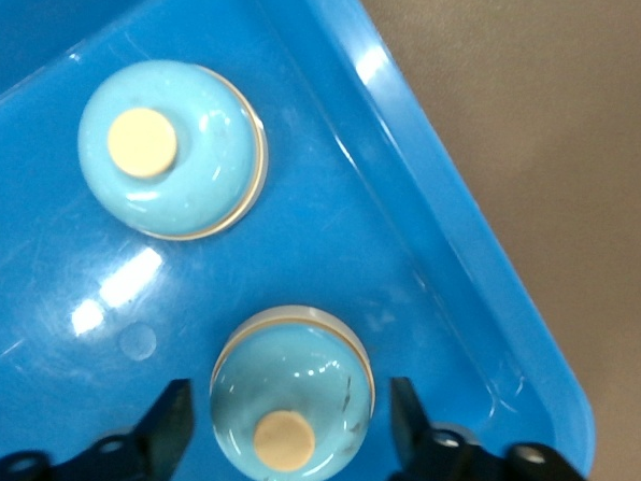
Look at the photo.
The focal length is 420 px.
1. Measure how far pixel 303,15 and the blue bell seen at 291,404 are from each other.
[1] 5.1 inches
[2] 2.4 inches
[1] 5.1 inches
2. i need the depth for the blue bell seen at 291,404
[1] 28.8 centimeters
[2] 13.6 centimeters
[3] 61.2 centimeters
[2] 13.6 centimeters
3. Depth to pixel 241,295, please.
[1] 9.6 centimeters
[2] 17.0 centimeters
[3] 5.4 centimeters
[2] 17.0 centimeters
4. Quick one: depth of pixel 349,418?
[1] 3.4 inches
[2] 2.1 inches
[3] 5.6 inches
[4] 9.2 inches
[3] 5.6 inches
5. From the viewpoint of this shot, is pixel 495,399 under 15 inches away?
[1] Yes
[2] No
[1] Yes
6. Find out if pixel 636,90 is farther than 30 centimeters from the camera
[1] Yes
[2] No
[2] No
